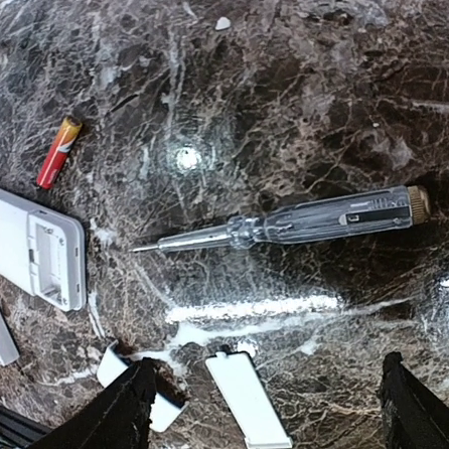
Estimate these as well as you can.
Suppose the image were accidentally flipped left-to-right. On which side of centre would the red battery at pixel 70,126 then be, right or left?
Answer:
right
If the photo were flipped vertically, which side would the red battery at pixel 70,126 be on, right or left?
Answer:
left
